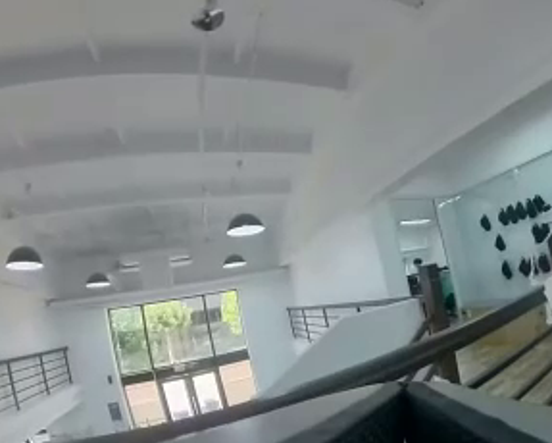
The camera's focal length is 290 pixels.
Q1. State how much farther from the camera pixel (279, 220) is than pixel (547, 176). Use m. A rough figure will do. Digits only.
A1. 4.4

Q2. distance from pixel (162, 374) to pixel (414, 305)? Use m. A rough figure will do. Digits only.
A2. 6.7

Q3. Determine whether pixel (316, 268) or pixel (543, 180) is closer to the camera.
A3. pixel (543, 180)

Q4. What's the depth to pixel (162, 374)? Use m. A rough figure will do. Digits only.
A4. 6.8

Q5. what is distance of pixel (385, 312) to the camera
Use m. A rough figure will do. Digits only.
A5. 2.1

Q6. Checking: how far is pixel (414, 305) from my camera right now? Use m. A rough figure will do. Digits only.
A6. 2.2

